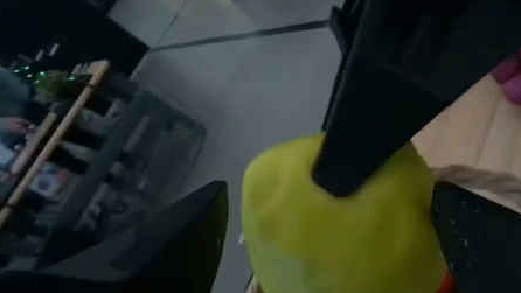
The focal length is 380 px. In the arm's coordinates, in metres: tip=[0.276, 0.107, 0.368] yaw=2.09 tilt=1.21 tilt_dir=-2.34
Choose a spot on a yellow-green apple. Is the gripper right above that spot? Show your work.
Yellow-green apple: at (334, 238)
Where the gripper would land: (352, 215)
Gap right in the picture ≈ -0.008 m
Gap up in the picture ≈ -0.004 m
Picture right, in the arm's axes = (cos(yaw), sin(yaw)) = (cos(2.09), sin(2.09)) = (-0.496, 0.868)
Picture up, in the arm's axes = (-sin(yaw), cos(yaw)) = (-0.868, -0.496)
Move = gap right × picture right + gap up × picture up = -0.008 × (-0.496, 0.868) + (-0.004) × (-0.868, -0.496) = (0.007, -0.005) m
New position = tip + move = (0.276, 0.107) + (0.007, -0.005) = (0.283, 0.102) m
Distance to move = √(0.007² + (-0.005)²) = 0.009 m
Lined up (within 0.02 m)? 0.009 < 0.02, so yes
